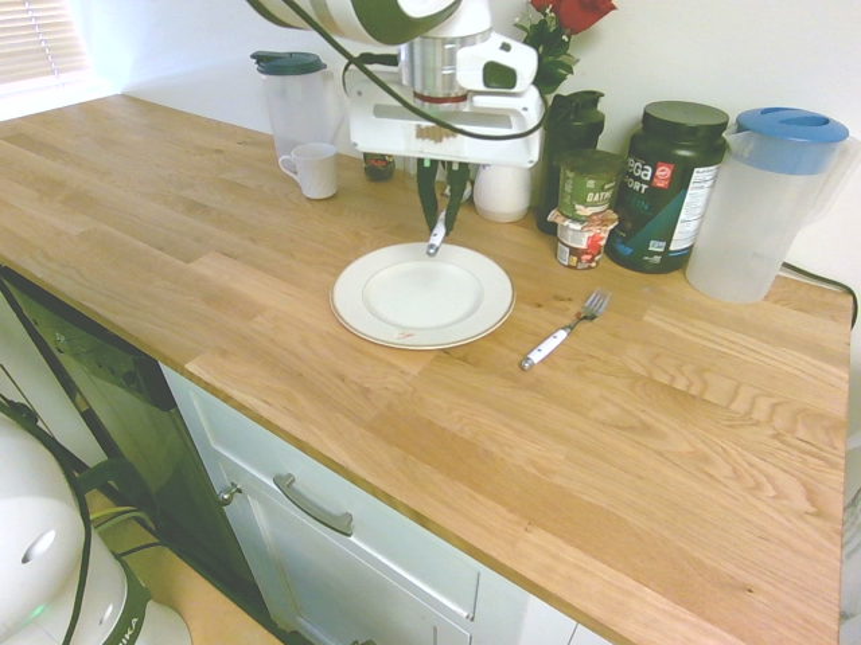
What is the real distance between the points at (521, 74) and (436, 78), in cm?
7.5
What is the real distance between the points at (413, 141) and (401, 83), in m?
0.06
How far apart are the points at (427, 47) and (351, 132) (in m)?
0.13
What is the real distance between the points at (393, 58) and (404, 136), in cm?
7.3
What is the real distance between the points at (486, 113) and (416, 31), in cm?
13.4
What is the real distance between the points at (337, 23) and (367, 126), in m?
0.15
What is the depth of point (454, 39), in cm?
45.8
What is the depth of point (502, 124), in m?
0.52
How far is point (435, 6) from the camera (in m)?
0.40
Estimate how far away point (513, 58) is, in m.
0.48
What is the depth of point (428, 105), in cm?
52.7
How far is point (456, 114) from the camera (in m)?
0.53
